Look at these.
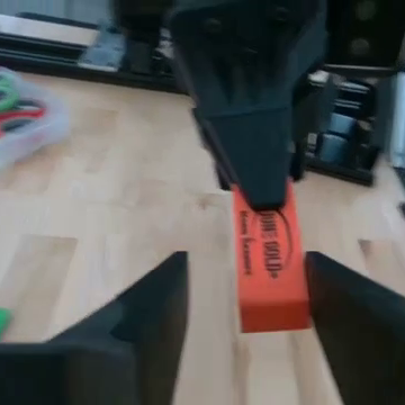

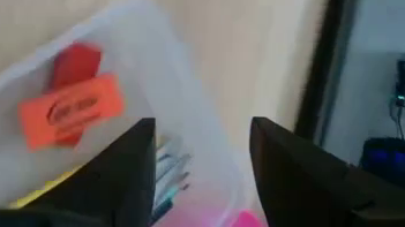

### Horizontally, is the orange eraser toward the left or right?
Left.

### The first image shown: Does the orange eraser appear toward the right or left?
Right.

